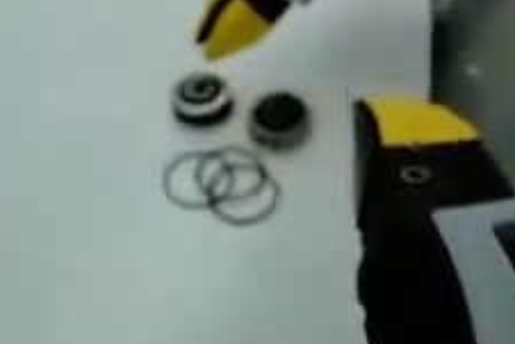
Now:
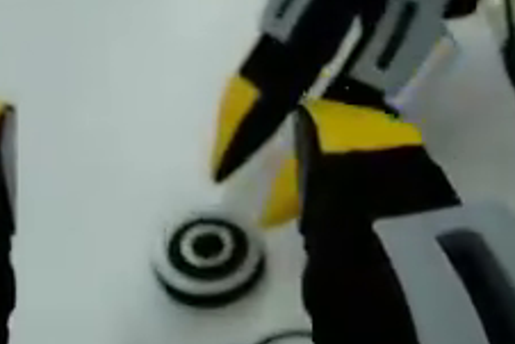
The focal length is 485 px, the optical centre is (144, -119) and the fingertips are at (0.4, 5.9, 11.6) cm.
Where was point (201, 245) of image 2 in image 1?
[196, 87]
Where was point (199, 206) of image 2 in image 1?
[198, 68]
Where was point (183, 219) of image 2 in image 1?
[188, 75]
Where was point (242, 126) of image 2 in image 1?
[213, 11]
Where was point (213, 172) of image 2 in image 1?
[197, 38]
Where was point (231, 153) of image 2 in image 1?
[205, 26]
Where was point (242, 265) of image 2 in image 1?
[216, 98]
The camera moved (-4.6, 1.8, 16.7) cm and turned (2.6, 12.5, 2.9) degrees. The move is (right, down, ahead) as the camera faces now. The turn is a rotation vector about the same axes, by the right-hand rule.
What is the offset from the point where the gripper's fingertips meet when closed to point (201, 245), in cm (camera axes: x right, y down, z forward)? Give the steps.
Match in image 1: (196, 87)
Lens distortion: too large to triangulate
Depth by eye ≈ 14.6 cm
Right of the camera ≈ 2.2 cm
Down from the camera ≈ 13.9 cm
Offset = (right, down, depth) − fingertips = (2.2, 13.9, 14.6) − (0.4, 5.9, 11.6) = (1.8, 8.0, 3.0) cm
Between the fingers? no
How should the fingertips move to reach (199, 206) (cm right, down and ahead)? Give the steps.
Match in image 1: (198, 68)
Lens distortion: too large to triangulate
Depth by eye ≈ 16.3 cm
Right of the camera ≈ 2.2 cm
Down from the camera ≈ 13.1 cm
Offset = (right, down, depth) − fingertips = (2.2, 13.1, 16.3) − (0.4, 5.9, 11.6) = (1.8, 7.2, 4.7) cm
Between the fingers? no
